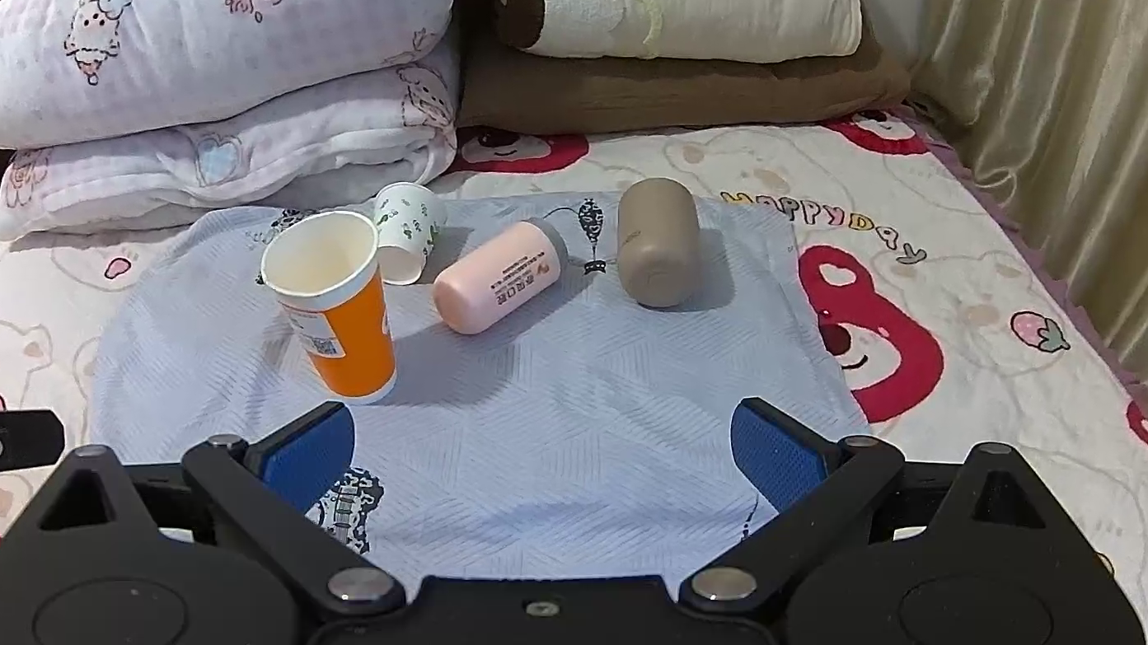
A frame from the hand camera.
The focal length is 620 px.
The grey cloth @ 564,442 is placed, relative to the orange paper cup, to the right in this shot.
Vertical direction of the grey cloth @ 564,442 from the pink bottle in the frame: down
Given the location of the orange paper cup @ 349,305, the move that brings the pink bottle @ 519,264 there in camera terms is 4.2 in left, 1.1 in down and 4.6 in back.
